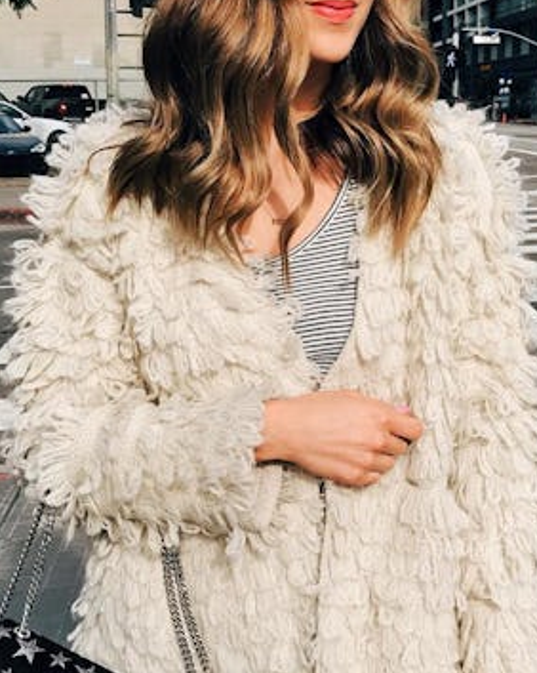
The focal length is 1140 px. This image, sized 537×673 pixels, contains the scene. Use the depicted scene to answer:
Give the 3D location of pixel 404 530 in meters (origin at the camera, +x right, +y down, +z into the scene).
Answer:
(0.16, 0.23, 1.37)

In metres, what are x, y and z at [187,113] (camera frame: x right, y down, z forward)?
(-0.11, -0.29, 1.49)

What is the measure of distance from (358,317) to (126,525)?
1.27 feet

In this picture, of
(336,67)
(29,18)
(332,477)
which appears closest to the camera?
(332,477)

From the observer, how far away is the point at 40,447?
1.44 meters

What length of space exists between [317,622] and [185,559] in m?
0.18

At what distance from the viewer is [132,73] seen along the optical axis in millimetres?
33311

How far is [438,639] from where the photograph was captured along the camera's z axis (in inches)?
54.0

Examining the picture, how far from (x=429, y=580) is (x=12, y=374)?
583 mm

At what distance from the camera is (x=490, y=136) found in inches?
58.8

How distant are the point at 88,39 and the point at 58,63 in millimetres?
1386

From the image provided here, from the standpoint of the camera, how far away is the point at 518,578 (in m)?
1.36

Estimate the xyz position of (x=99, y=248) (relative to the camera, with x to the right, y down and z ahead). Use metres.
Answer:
(-0.21, -0.11, 1.43)

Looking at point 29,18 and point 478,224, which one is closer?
point 478,224

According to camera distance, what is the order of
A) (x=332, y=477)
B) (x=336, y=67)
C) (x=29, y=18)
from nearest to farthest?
(x=332, y=477) → (x=336, y=67) → (x=29, y=18)

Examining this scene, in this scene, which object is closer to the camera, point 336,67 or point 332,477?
point 332,477

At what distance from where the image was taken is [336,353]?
140 centimetres

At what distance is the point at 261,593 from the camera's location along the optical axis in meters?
1.39

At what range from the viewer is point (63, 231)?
1456 mm

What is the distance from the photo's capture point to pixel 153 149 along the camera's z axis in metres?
1.43

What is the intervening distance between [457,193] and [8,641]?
78 cm

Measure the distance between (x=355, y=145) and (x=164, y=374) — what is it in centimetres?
38

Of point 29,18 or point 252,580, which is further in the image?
point 29,18
